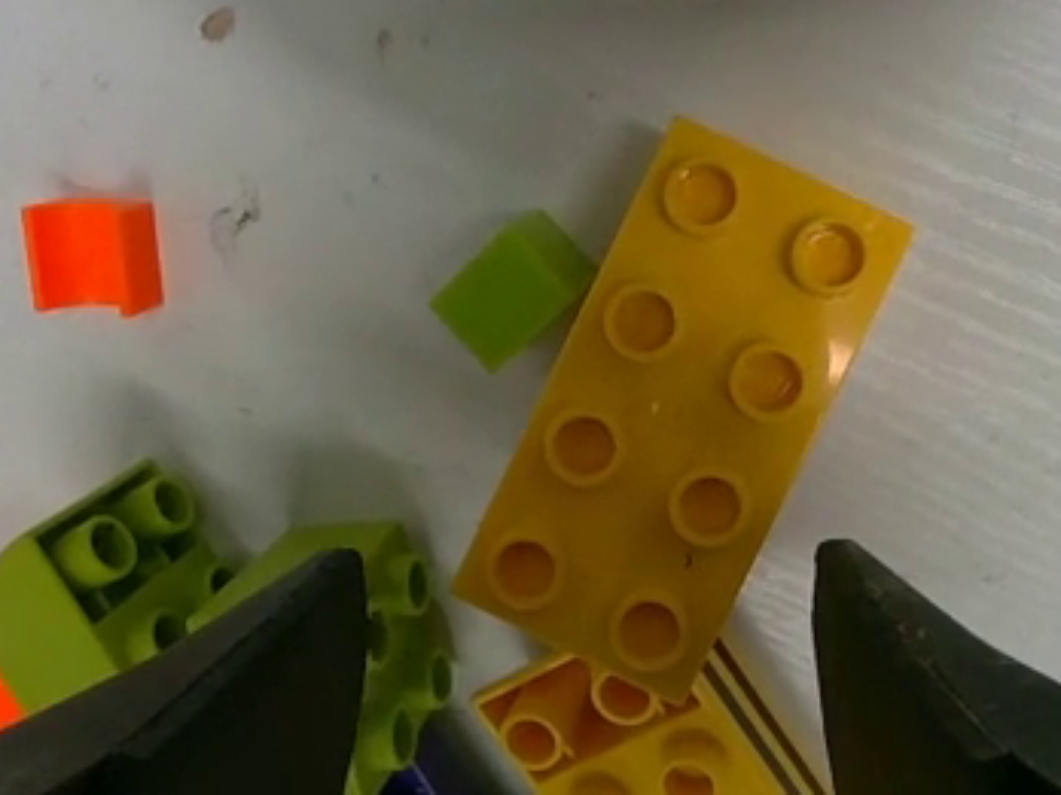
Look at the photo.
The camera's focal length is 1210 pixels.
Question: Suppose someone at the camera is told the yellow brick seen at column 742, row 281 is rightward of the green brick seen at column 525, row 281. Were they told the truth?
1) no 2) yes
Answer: 2)

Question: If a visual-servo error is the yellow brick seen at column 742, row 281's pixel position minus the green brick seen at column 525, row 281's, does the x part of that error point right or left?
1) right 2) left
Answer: 1)

